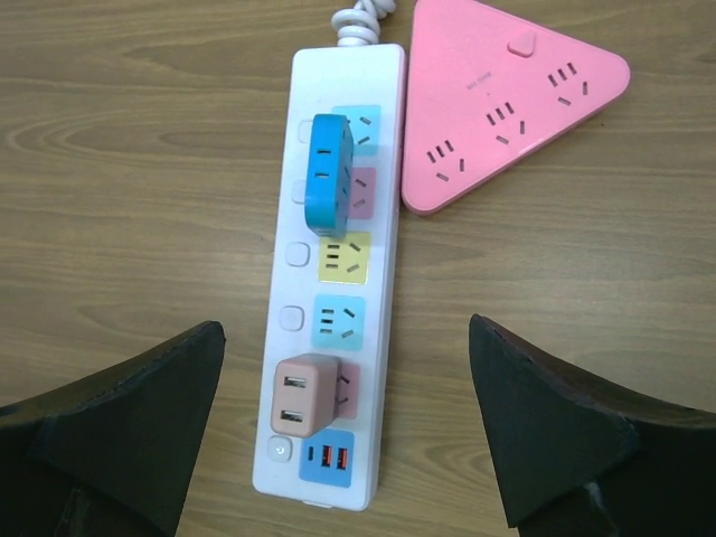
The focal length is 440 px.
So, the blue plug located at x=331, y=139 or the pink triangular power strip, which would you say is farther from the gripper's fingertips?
the pink triangular power strip

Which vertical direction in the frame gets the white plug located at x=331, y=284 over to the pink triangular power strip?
up

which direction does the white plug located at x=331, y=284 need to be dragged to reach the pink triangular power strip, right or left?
right

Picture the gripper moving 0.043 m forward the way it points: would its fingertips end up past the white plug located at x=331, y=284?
no

